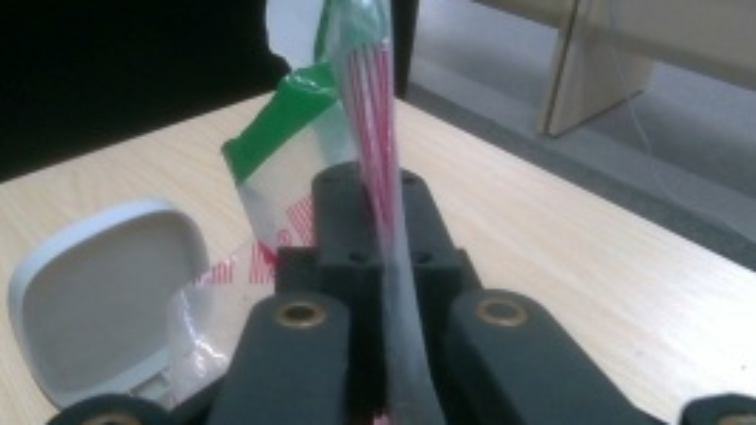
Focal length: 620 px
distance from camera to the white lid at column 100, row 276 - 21.9 cm
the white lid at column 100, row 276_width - 7.5 cm
